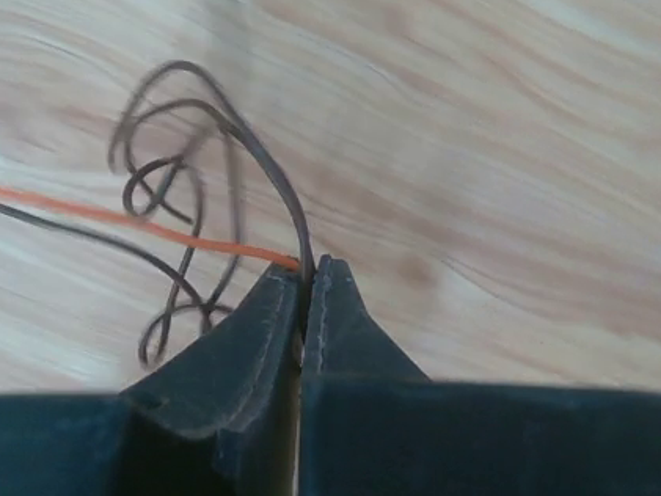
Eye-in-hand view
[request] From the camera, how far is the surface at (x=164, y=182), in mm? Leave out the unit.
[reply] 225
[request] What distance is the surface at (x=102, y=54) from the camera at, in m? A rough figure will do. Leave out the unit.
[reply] 0.22
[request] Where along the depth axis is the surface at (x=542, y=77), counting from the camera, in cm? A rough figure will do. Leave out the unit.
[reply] 22
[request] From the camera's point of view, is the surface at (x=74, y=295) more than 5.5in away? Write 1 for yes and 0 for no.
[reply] 1
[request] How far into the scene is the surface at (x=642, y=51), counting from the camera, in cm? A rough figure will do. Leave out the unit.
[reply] 21
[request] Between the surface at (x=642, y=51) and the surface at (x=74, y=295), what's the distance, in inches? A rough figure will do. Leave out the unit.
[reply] 8
